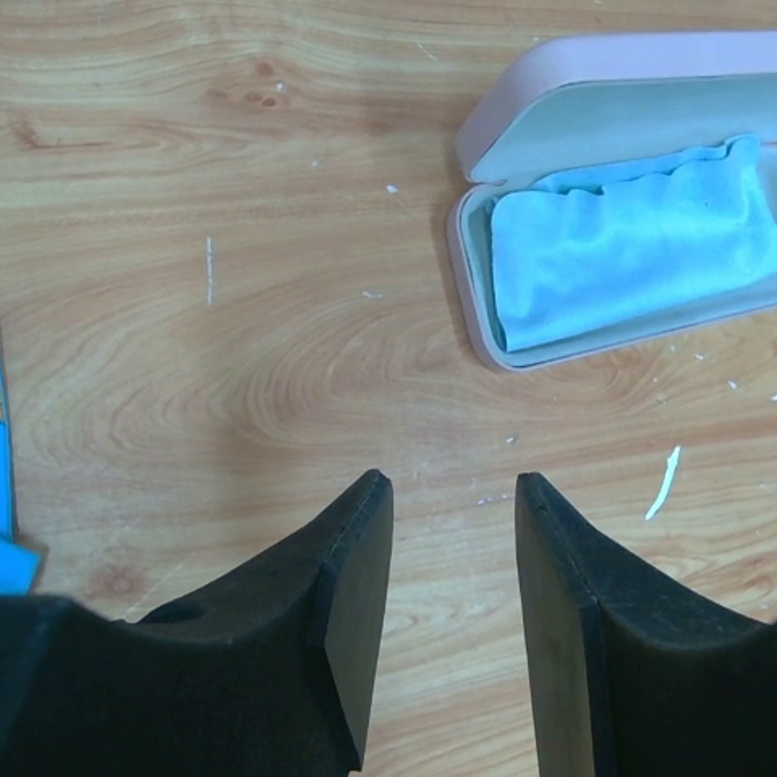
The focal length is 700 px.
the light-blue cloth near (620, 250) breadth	6 cm.
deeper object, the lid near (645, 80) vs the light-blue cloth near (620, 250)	The light-blue cloth.
